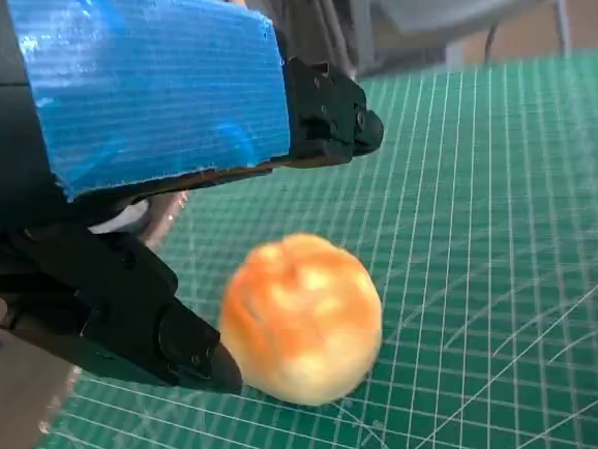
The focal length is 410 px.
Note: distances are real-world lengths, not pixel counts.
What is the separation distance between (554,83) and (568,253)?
0.139 meters

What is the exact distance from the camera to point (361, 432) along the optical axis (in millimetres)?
166

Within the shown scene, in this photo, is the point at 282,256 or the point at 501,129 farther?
the point at 501,129

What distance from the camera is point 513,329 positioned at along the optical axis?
6.93 inches

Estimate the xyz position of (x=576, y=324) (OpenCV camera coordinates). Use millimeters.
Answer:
(116, 42, 170)

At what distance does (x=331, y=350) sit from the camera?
0.157 meters

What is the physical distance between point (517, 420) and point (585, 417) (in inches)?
0.87

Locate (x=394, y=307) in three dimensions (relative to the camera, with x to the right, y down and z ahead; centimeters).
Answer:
(4.7, 4.1, 19.9)

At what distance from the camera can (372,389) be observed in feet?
0.580

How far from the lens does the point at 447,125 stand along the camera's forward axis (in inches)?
10.83

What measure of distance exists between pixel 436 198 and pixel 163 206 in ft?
0.652

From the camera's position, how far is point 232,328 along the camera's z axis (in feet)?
0.557

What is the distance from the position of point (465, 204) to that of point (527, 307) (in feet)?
0.224

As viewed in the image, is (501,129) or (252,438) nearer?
(252,438)

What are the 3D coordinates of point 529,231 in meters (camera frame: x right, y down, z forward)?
(0.115, 0.003, 0.205)

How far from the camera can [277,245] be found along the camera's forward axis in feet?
0.640

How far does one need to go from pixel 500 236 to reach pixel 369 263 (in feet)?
0.219

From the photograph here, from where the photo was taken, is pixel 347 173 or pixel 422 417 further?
pixel 347 173

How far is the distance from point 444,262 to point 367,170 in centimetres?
8.8

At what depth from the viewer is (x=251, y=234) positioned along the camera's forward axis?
264 millimetres

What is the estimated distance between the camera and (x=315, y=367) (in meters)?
0.155
